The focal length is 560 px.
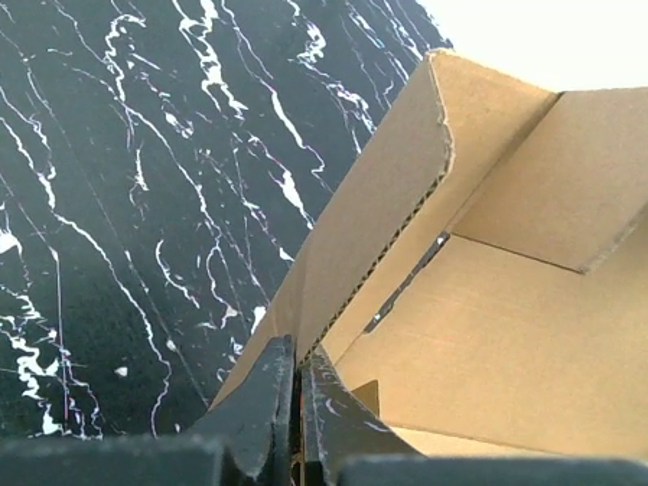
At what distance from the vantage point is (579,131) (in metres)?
0.161

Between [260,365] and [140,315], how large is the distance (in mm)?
150

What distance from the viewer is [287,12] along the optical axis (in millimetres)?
485

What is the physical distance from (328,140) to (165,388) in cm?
23.7

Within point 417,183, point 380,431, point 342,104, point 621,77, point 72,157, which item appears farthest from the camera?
point 621,77

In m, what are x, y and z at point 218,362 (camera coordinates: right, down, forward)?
(-0.050, 0.057, 0.263)

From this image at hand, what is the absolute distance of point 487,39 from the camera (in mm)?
719

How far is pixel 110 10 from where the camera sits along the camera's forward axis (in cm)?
35.4

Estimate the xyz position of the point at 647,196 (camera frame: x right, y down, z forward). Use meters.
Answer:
(0.076, -0.011, 0.135)

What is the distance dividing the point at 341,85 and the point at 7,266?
0.315m

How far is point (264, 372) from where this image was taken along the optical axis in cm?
11.6

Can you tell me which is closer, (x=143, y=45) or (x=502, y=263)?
(x=502, y=263)

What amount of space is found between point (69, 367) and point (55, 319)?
0.022 meters

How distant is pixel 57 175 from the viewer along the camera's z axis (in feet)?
0.878

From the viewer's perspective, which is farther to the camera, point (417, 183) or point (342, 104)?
point (342, 104)

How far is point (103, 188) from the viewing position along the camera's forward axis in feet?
0.916

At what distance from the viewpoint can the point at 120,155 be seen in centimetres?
29.7

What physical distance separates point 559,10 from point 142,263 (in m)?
0.597

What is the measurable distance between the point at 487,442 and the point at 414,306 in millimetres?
111

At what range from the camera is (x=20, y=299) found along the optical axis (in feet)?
0.739

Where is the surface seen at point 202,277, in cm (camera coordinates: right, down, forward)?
(-6.2, 1.8, 28.6)

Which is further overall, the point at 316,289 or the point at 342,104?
the point at 342,104

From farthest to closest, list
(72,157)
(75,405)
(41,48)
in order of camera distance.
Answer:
(41,48) > (72,157) > (75,405)
